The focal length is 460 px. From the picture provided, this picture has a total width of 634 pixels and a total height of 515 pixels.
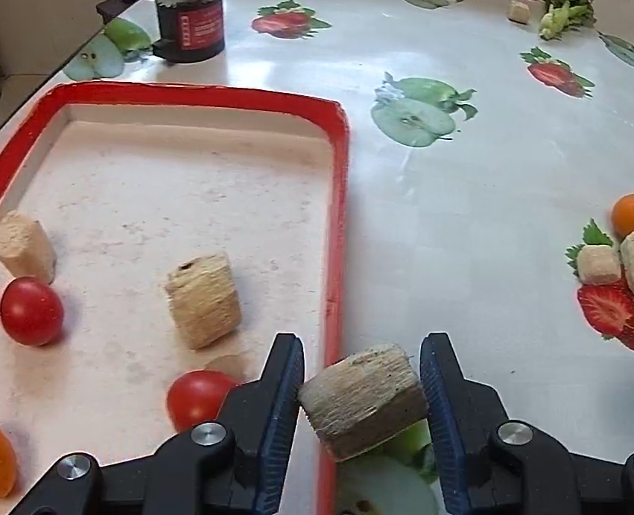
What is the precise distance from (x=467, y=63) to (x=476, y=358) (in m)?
0.28

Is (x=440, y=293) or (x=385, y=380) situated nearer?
(x=385, y=380)

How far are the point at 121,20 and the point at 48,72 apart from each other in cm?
176.8

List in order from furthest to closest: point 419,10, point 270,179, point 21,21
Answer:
point 21,21 > point 419,10 > point 270,179

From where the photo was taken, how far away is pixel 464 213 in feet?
0.86

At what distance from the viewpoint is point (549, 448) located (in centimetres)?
7.1

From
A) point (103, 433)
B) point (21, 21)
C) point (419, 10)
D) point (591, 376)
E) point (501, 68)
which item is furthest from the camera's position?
point (21, 21)

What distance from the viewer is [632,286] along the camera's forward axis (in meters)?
0.22

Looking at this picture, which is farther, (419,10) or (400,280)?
(419,10)

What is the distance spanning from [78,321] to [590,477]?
21.3 centimetres

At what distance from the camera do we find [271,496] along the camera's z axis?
76mm

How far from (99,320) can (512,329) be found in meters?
0.20

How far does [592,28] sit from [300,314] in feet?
1.83

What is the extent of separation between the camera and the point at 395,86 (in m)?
0.34

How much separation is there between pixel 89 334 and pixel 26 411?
50 millimetres

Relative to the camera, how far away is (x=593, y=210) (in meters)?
0.27

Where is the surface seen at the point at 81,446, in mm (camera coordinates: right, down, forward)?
(-102, 81, 166)

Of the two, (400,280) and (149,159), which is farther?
(149,159)

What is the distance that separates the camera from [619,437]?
17.7cm

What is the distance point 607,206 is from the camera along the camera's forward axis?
0.27 m

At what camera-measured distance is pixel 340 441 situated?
0.11m

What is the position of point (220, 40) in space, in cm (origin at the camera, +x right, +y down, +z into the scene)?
(-8.5, -18.1, 35.2)

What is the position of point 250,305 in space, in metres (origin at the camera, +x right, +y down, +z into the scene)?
(-0.031, 0.023, 0.215)
